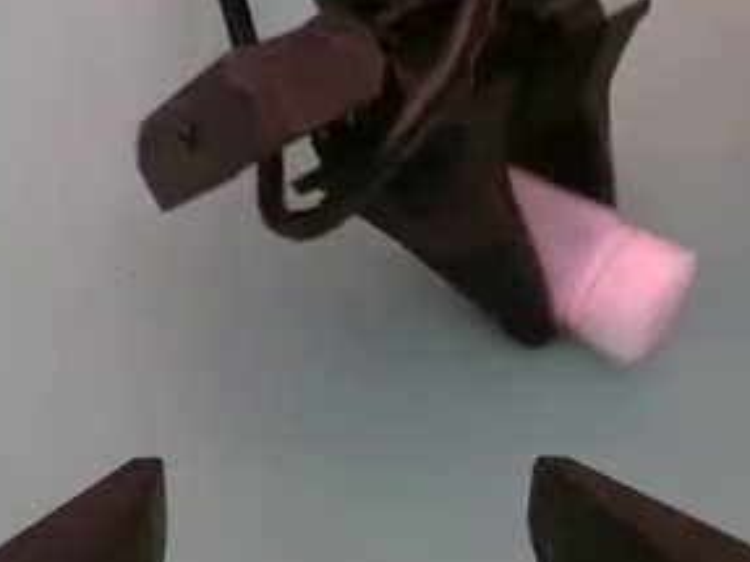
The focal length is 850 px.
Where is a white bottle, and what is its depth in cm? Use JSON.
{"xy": [618, 273], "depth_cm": 21.4}
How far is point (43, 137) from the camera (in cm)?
30.3
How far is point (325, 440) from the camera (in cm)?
21.5
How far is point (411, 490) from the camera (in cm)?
20.5
